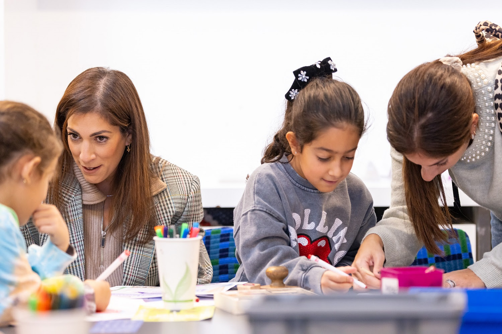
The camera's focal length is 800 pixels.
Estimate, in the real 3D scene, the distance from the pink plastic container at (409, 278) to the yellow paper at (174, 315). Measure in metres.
0.424 m.

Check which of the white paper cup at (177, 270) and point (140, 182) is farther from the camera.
Point (140, 182).

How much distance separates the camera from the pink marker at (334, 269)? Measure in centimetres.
156.1 cm.

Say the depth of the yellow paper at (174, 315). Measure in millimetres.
1441 mm.

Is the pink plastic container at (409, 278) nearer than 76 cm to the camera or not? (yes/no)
No.

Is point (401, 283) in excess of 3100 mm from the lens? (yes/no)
No.

